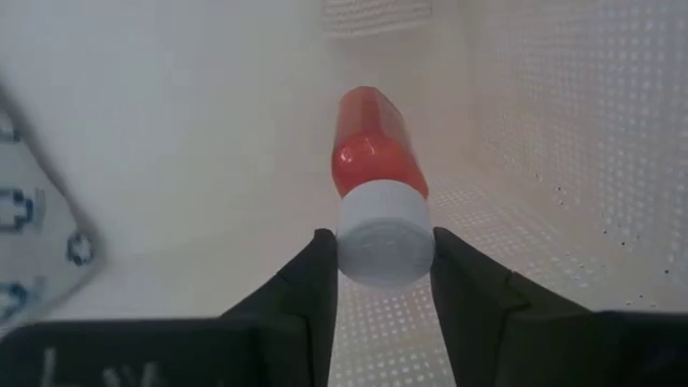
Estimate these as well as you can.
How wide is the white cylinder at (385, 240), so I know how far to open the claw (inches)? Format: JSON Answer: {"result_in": 1.0}
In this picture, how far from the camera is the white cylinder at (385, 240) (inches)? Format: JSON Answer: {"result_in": 3.6}
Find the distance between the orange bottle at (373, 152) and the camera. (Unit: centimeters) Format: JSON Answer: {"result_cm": 10.5}
